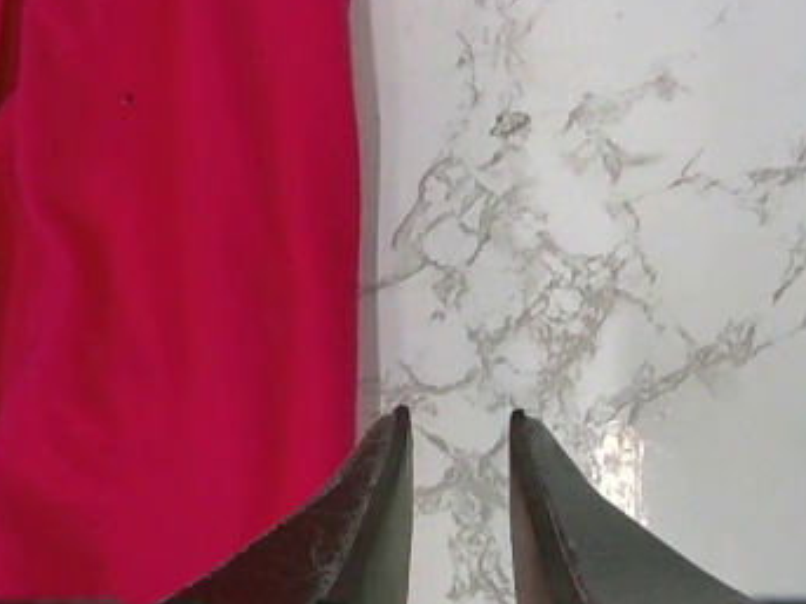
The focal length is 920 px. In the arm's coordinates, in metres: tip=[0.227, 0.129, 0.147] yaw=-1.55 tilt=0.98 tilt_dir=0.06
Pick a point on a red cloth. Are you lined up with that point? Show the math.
Red cloth: at (43, 168)
Where the gripper would land if lowered straight down: (492, 427)
Error right in the image ≈ -0.140 m
Error up in the image ≈ 0.083 m
Image right, in the arm's axes = (cos(yaw), sin(yaw)) = (cos(-1.55), sin(-1.55)) = (0.021, -1.000)
Image up, in the arm's axes = (-sin(yaw), cos(yaw)) = (1.000, 0.021)
Move = error right * image right + error up * image up = -0.140 * (0.021, -1.000) + 0.083 * (1.000, 0.021) = (0.080, 0.142) m
New position = tip + move = (0.227, 0.129) + (0.080, 0.142) = (0.307, 0.271) m
Length of the move = sqrt(0.080^2 + 0.142^2) = 0.163 m
Lined up (within 0.02 m)? 0.163 >= 0.02, so no
